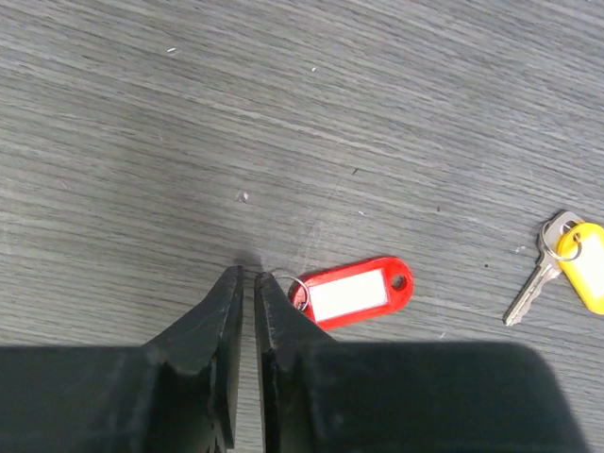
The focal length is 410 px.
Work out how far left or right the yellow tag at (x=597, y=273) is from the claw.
148 millimeters right

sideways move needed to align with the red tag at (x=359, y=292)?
43 millimeters right

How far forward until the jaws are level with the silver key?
~15 millimeters

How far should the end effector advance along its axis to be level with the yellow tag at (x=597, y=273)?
~14 millimeters

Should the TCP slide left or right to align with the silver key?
right

